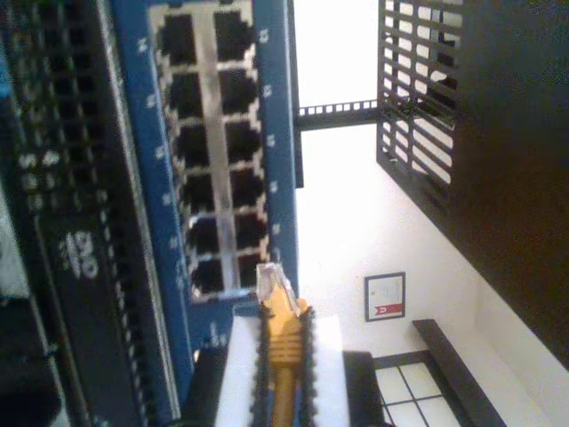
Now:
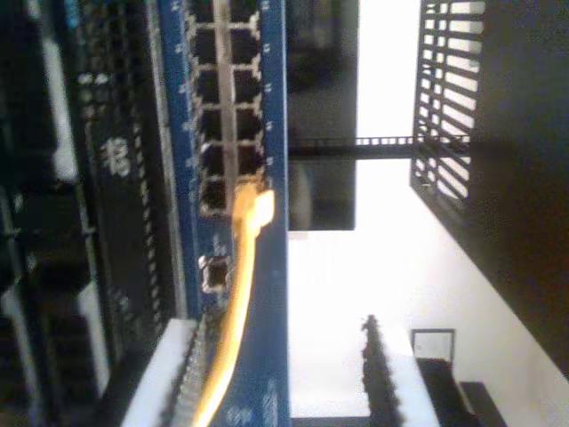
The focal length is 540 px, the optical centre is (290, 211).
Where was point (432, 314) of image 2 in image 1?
[383, 260]
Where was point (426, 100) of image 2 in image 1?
[390, 72]
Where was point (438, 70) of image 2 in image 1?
[405, 41]
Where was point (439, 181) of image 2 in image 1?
[414, 163]
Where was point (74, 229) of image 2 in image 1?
[30, 351]
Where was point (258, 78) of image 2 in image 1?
[257, 129]
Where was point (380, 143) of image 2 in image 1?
[334, 110]
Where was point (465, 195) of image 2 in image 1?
[447, 181]
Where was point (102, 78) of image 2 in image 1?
[52, 157]
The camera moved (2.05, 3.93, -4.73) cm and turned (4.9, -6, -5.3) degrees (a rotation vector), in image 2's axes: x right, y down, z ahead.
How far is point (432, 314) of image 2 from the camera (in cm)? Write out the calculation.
Same point in image 1: (383, 260)
Lens distortion: small
Without the rotation = (383, 260) rotated by (-4.9, 6, 5.3) degrees = (437, 320)
Parallax in y = 320 - 314 = 6 px, too small to triangulate
Estimated depth ≈ 380.4 cm
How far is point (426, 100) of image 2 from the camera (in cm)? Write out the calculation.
Same point in image 1: (390, 72)
Lens distortion: small
Without the rotation = (390, 72) rotated by (-4.9, 6, 5.3) degrees = (458, 130)
Parallax in x = 458 - 426 = 32 px
Pixels from centre = 458 - 290 = 168 px
Depth = (focal length * move right - pixels from centre * move ahead) / parallax = (540 * 2.05 - 168 * (-4.73)) / 32 = (1107 - (-794.64)) / 32 = 1901.64 / 32 = 59.4 cm
